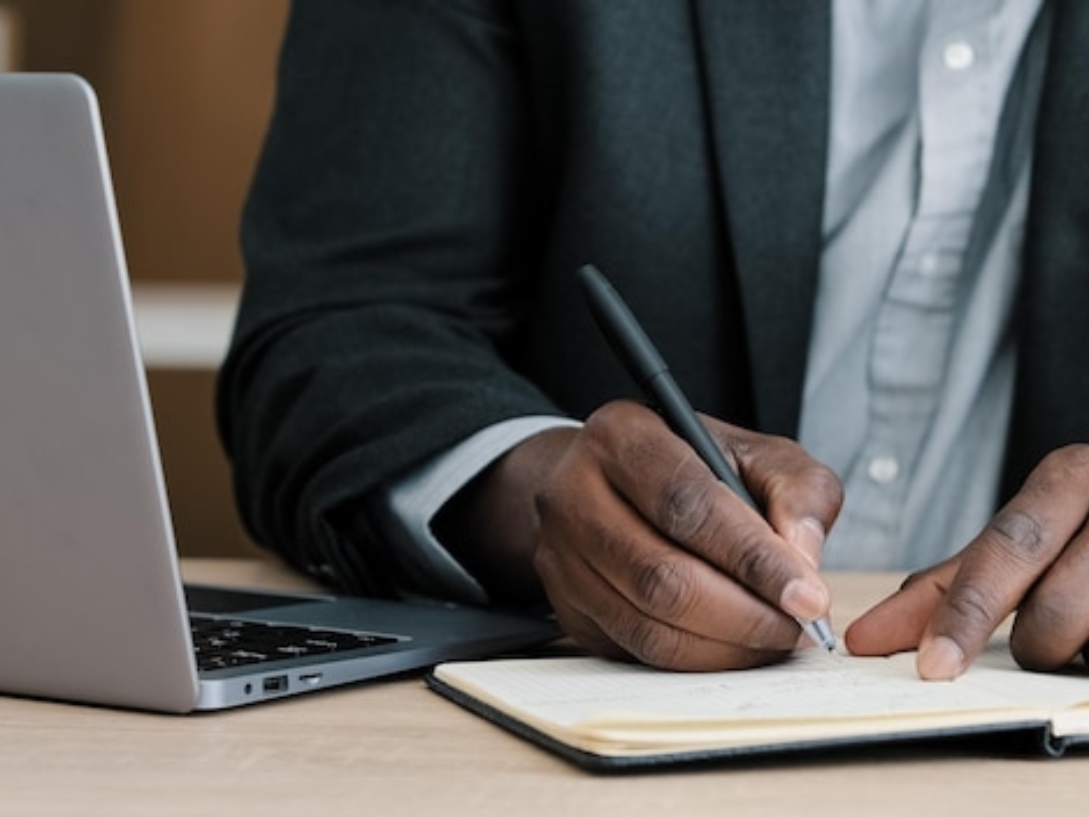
### For this image, determine the depth of the laptop keyboard. Tell me briefly.
About 90.6 cm from the camera.

### Which is nearest the camera out of the shirt cuff at (435, 495) and the pen? Tell me briefly.
Looks like the pen.

### Report the point-to-point distance between point (871, 337) and the shirt cuff at (435, 495). Tell me briefly.
Best guess: 27.1 cm.

### Compute the depth of point (871, 337) in camera coordinates. Answer in a sentence.
It's roughly 128.3 cm from the lens.

### How far is point (1071, 377) from where the picture was taken? Answer in a sentence.
Its depth is about 123.7 cm.

